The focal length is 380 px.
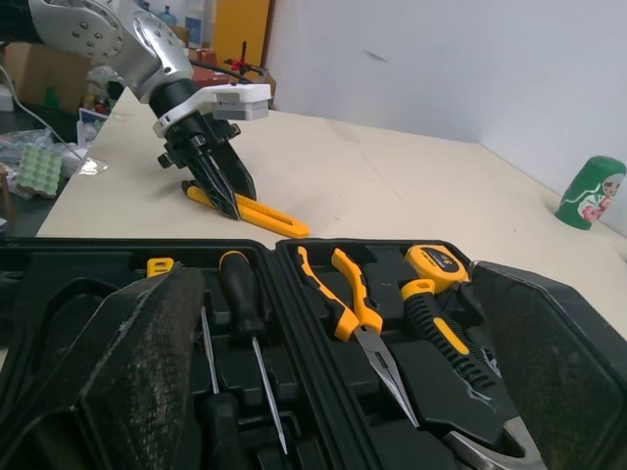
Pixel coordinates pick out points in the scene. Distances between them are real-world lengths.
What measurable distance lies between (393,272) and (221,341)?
0.150 metres

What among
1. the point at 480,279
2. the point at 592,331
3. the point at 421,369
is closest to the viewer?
the point at 592,331

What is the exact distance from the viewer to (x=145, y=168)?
41.8cm

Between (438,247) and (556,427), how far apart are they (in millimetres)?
302

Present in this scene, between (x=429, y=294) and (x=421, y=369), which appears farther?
(x=429, y=294)

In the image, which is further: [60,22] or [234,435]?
[60,22]

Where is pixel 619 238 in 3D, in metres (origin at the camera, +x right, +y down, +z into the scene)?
(0.472, 0.004, 0.576)

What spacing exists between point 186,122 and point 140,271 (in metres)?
0.152

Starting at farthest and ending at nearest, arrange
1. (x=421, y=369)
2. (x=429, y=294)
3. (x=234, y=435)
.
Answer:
(x=429, y=294) → (x=421, y=369) → (x=234, y=435)

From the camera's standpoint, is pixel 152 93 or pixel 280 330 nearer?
pixel 280 330

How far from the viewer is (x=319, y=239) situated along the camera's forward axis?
321 mm

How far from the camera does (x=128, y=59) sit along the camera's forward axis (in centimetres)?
33.5

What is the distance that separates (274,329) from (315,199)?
0.765ft

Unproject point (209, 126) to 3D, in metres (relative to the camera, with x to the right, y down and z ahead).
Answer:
(-0.094, -0.101, 0.358)

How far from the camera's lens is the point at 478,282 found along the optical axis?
9.8 centimetres

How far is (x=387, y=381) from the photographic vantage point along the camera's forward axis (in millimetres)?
220

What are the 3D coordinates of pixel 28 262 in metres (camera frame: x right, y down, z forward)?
(-0.180, 0.018, 0.246)

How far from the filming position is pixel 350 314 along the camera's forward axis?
0.254 meters

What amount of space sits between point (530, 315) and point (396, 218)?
0.388m

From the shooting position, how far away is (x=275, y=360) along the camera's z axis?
8.57 inches

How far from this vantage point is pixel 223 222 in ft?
1.189

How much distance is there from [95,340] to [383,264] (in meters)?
0.275

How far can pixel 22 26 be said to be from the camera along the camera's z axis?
0.993ft
